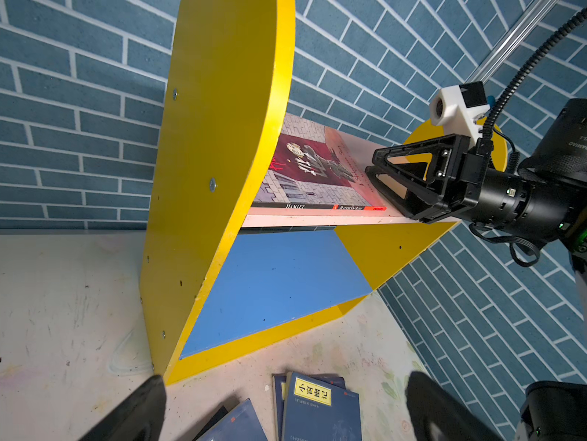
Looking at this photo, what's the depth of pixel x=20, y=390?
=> 32.8 cm
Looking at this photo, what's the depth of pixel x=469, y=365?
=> 73.4 cm
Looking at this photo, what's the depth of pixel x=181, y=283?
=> 27.3 cm
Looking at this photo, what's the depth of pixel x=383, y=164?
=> 27.8 cm
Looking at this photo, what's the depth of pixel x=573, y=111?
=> 23.3 cm
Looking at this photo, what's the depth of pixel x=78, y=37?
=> 34.5 cm
